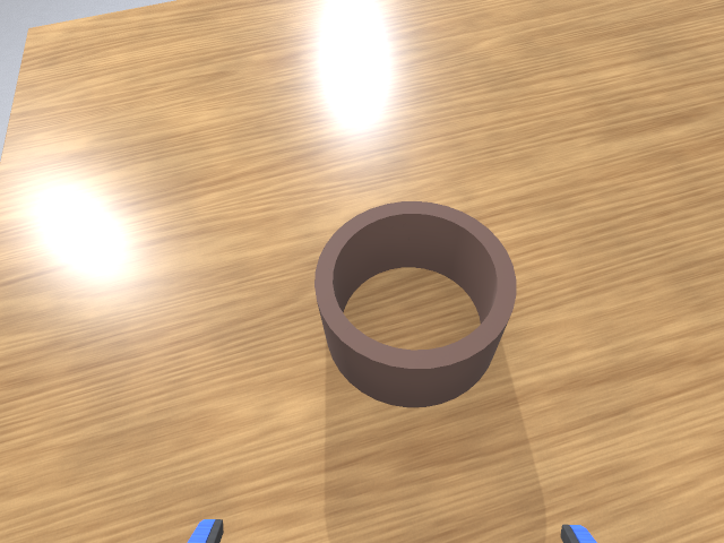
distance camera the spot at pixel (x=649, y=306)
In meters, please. The camera is 0.262 meters from the spot at pixel (x=649, y=306).
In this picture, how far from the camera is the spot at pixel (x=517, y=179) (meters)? 0.321 meters.
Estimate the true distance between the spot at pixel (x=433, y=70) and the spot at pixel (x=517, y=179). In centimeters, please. Straight line: 13.4 centimeters.
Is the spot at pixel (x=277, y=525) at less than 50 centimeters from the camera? Yes
